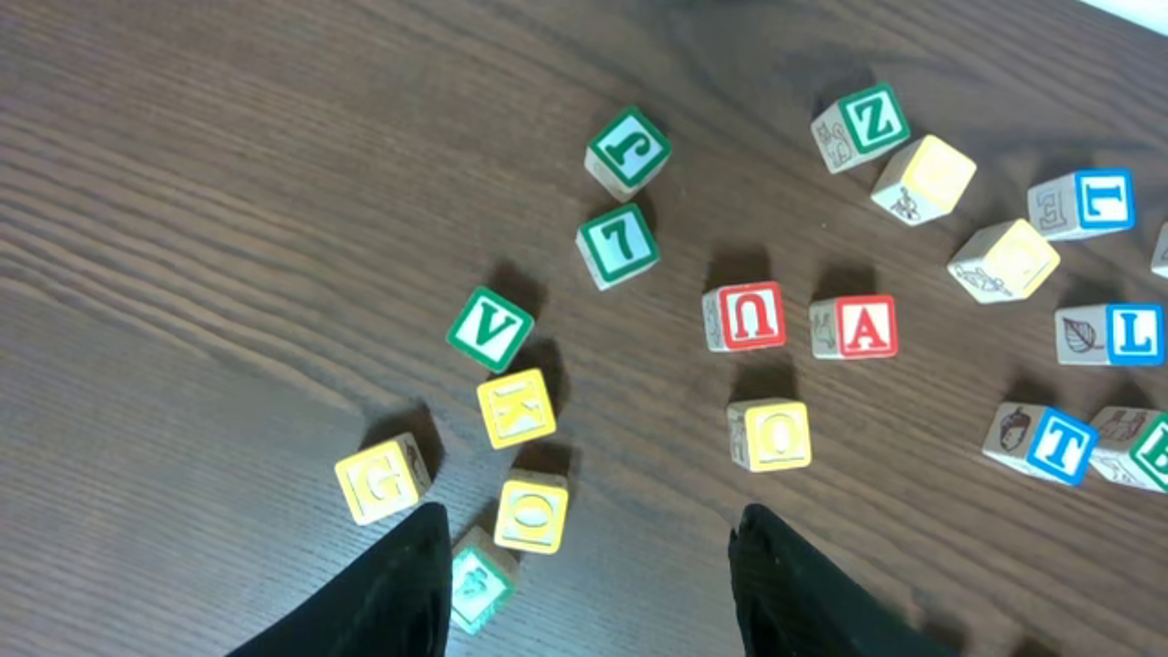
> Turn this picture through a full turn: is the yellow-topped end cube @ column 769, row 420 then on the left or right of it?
right
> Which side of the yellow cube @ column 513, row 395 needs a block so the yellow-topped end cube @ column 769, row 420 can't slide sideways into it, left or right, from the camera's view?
right
